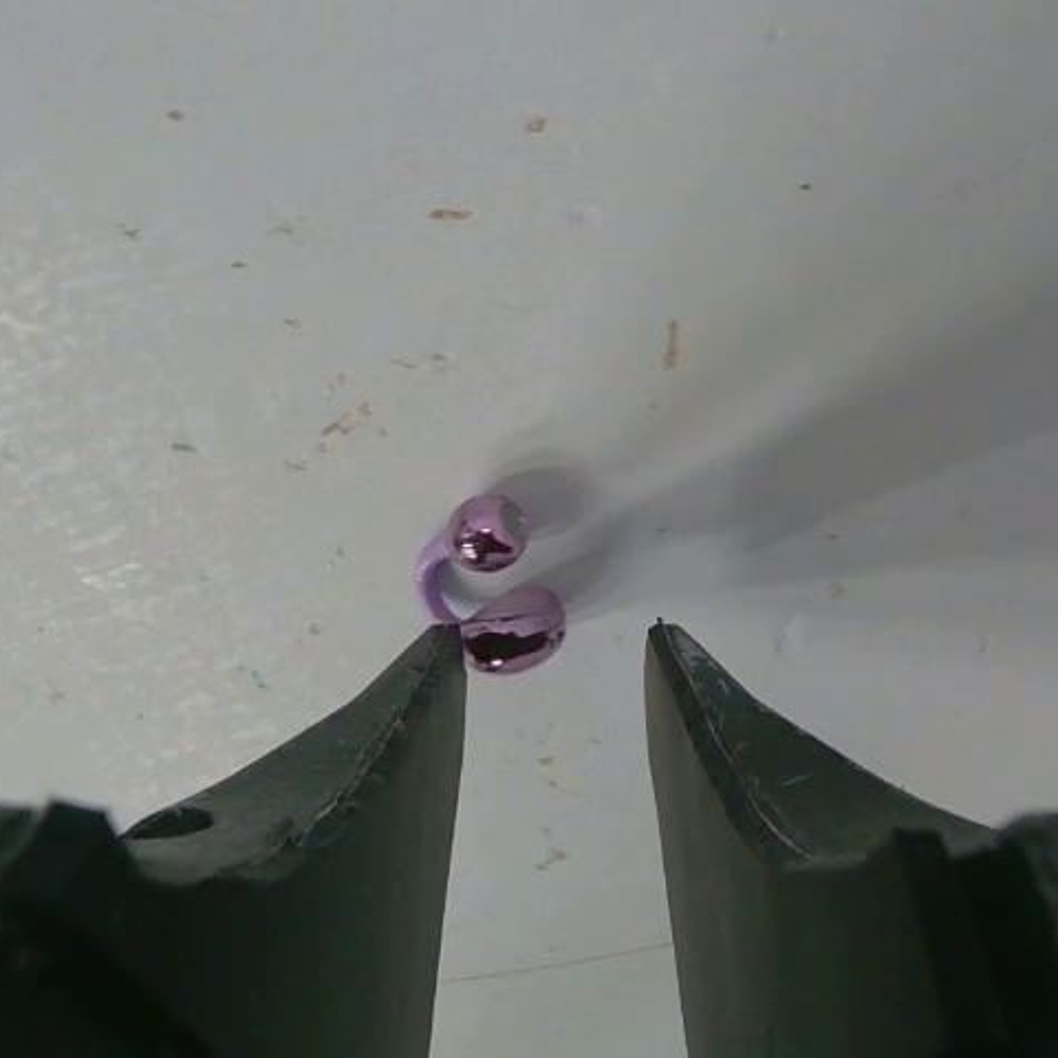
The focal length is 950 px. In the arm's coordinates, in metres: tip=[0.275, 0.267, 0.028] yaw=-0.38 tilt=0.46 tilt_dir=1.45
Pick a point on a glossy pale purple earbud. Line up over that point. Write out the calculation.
Glossy pale purple earbud: at (512, 629)
Going straight down, the gripper lands at: (566, 593)
Error right in the picture ≈ -0.009 m
Error up in the picture ≈ -0.006 m
Picture right, in the arm's axes = (cos(yaw), sin(yaw)) = (cos(-0.38), sin(-0.38)) = (0.929, -0.371)
Picture up, in the arm's axes = (-sin(yaw), cos(yaw)) = (0.371, 0.929)
Move = error right × picture right + error up × picture up = -0.009 × (0.929, -0.371) + (-0.006) × (0.371, 0.929) = (-0.011, -0.002) m
New position = tip + move = (0.275, 0.267) + (-0.011, -0.002) = (0.264, 0.265) m
Length of the move = √((-0.011)² + (-0.002)²) = 0.011 m
Lined up before moving (within 0.02 m)? 0.011 < 0.02, so yes
